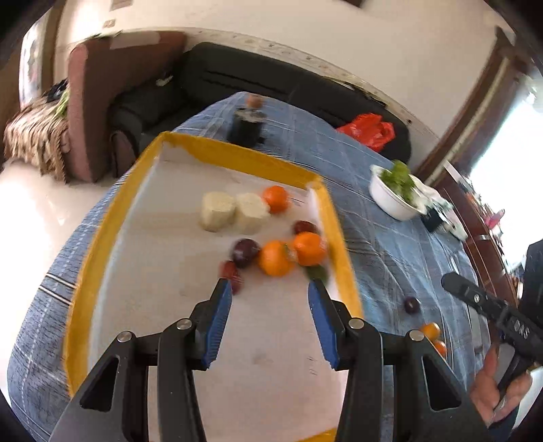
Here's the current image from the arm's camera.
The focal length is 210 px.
Does pixel column 339, row 381 lie beyond 30 cm of the camera? nope
Does pixel column 281, row 229 lie beyond 50 cm of the camera? nope
Does pixel column 304, row 69 lie beyond 60 cm of the camera? yep
Does pixel column 299, row 61 lie beyond 200 cm of the camera? nope
Does pixel column 184, row 278 lie beyond 30 cm of the camera? nope
Does pixel column 200, row 245 lie beyond 10 cm of the camera? yep
